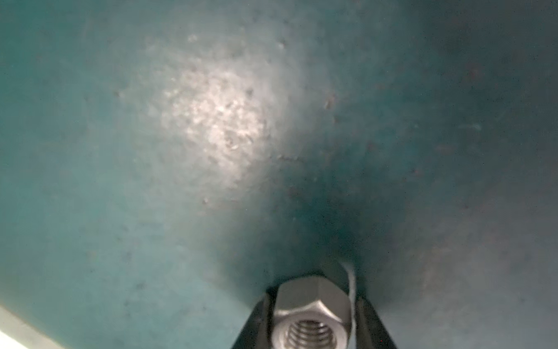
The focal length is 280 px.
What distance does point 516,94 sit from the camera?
6.3 cm

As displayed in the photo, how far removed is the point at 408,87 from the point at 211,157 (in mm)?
56

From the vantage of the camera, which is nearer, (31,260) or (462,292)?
(462,292)

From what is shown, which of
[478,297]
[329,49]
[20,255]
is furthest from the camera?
[20,255]

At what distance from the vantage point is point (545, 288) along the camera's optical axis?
0.271ft

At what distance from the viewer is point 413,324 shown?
9.6 cm

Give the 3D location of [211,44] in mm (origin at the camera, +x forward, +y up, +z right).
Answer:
(70, 30, -16)

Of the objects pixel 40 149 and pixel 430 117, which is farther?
pixel 40 149

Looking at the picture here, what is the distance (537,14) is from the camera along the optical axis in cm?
5.5

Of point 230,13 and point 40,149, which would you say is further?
point 40,149

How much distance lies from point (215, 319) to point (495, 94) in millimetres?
111

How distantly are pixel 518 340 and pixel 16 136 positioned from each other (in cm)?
17.1

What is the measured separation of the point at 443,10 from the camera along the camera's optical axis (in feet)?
0.192

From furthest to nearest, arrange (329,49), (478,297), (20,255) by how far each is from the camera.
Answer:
(20,255)
(478,297)
(329,49)

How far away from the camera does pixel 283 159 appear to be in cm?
7.9

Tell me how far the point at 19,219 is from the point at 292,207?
89 mm

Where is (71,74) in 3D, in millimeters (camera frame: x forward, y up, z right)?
(79, 25, -54)

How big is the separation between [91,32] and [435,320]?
130 millimetres

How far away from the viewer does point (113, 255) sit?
0.103m

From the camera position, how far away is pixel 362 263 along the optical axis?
89 millimetres

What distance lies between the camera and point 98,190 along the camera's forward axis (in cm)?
9.3

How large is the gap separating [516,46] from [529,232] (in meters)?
0.051

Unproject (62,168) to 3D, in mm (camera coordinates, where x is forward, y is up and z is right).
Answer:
(92, 2, -63)
